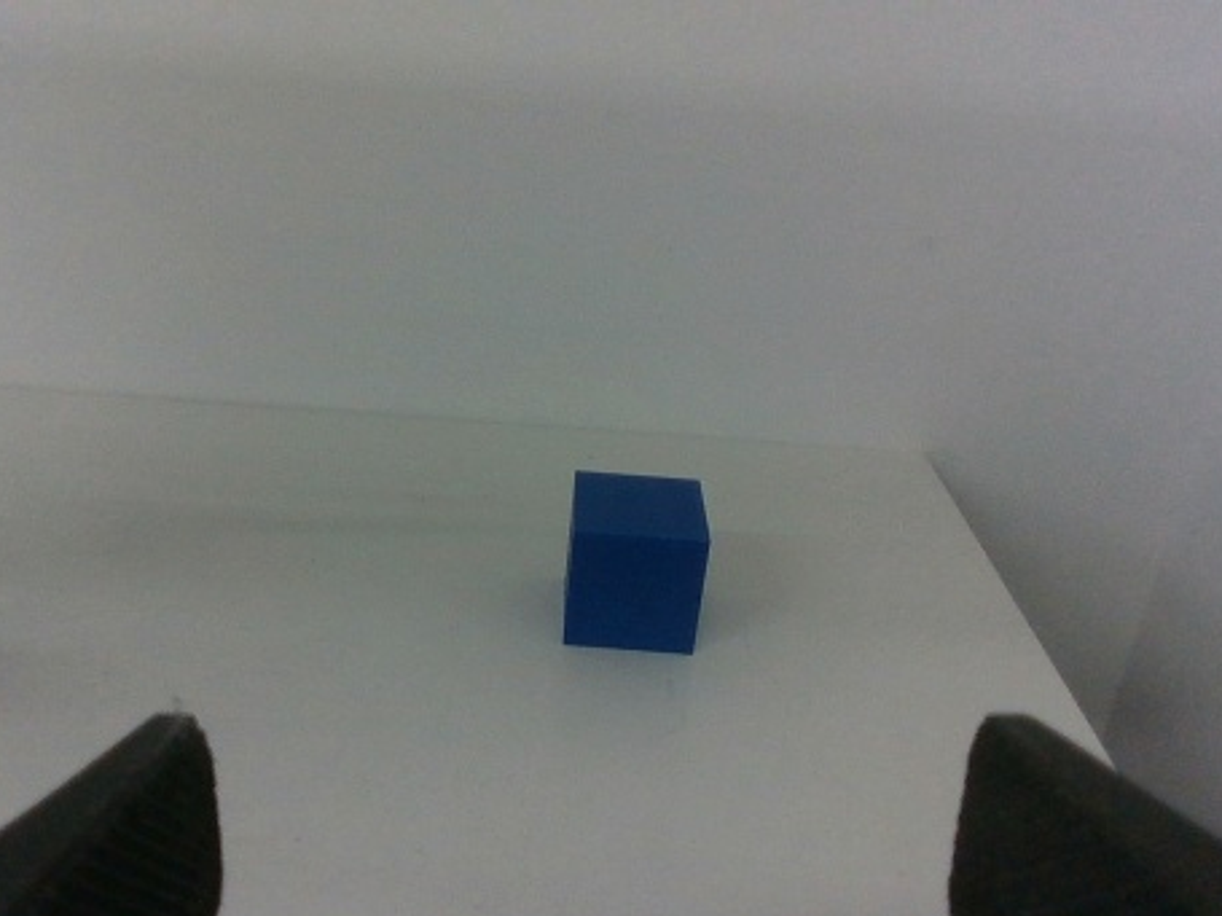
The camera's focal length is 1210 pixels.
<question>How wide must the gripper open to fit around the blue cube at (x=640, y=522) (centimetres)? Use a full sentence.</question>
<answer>The physical width of the blue cube at (x=640, y=522) comes out to 4.9 cm.</answer>
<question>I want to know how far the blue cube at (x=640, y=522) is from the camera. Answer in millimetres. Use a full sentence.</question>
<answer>Looking through the camera, the blue cube at (x=640, y=522) is about 444 mm away.</answer>
